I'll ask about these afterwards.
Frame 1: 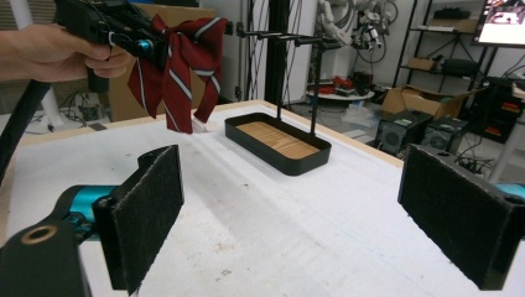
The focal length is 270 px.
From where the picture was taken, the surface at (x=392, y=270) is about 0.26 m away.
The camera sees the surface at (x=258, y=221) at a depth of 0.31 m.
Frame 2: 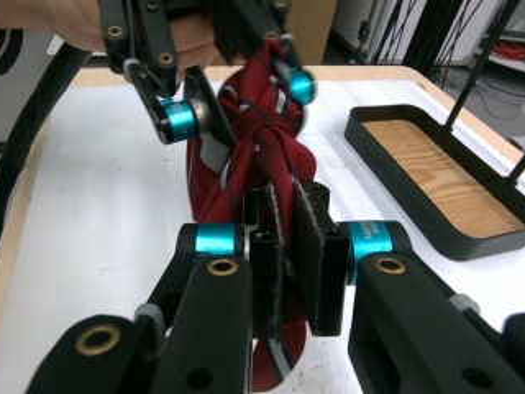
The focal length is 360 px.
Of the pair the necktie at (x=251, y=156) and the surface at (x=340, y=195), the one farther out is the surface at (x=340, y=195).
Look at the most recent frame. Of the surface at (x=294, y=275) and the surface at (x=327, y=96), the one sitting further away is the surface at (x=327, y=96).
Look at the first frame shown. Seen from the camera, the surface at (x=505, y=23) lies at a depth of 1.25 m.
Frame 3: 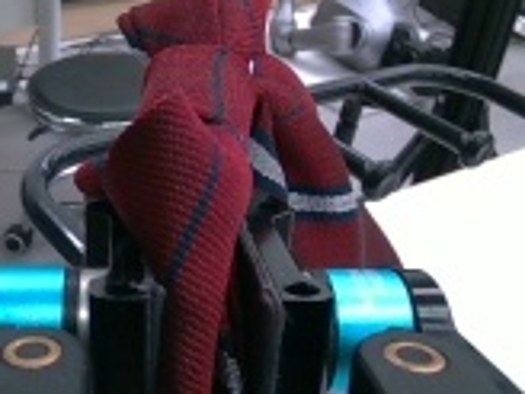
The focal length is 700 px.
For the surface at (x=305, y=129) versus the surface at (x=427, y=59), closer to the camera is the surface at (x=305, y=129).
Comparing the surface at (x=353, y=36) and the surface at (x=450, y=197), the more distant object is the surface at (x=353, y=36).
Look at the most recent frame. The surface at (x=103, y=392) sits 0.08 m from the camera.
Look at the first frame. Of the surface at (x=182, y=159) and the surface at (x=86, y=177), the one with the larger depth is the surface at (x=182, y=159).
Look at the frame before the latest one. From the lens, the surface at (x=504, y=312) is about 0.27 m away.
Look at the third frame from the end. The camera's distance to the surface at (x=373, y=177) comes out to 0.42 m.
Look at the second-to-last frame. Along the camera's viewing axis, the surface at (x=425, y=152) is 0.40 m out.
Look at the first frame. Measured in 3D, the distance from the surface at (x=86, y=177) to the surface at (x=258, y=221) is 0.26 m.
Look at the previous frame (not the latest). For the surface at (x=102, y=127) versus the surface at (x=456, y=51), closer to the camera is the surface at (x=102, y=127).
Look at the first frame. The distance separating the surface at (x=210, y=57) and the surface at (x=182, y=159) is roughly 0.24 m.
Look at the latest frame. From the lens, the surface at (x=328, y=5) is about 2.65 m away.
